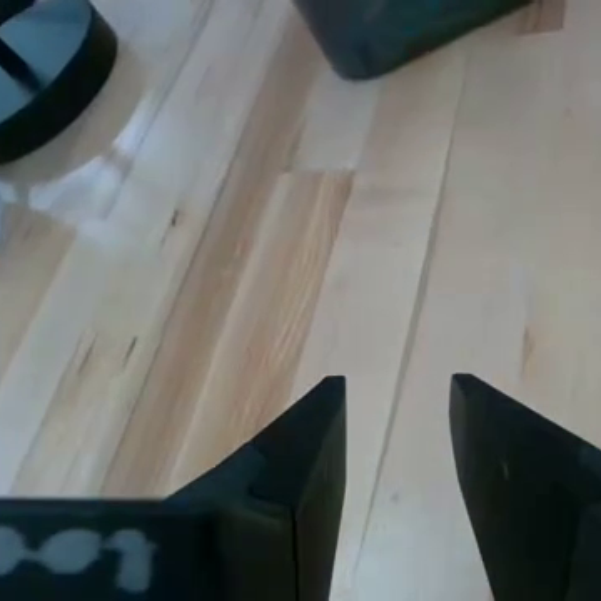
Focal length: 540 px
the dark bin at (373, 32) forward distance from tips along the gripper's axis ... 0.202 m
